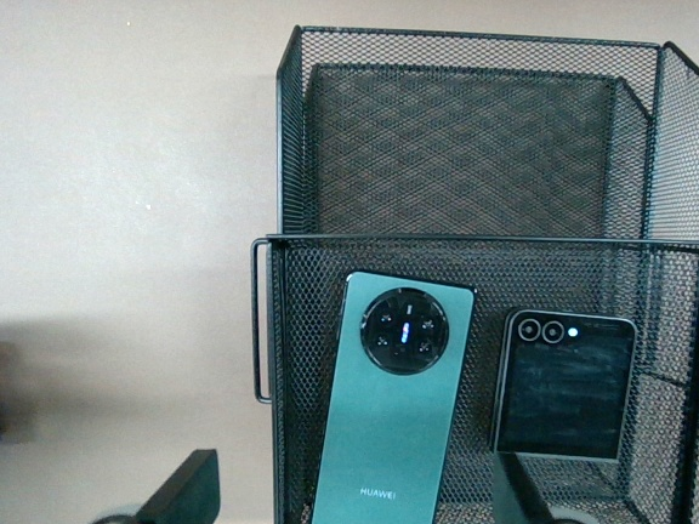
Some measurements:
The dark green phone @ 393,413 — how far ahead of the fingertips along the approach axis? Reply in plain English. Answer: For the fingertips to be even with the dark green phone @ 393,413, the arm must advance 9.3 centimetres.
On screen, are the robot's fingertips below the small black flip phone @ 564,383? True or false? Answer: True.
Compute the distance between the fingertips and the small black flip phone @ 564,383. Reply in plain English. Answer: The gap from the gripper tips to the small black flip phone @ 564,383 is around 14.4 centimetres.
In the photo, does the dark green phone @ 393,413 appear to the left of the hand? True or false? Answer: false
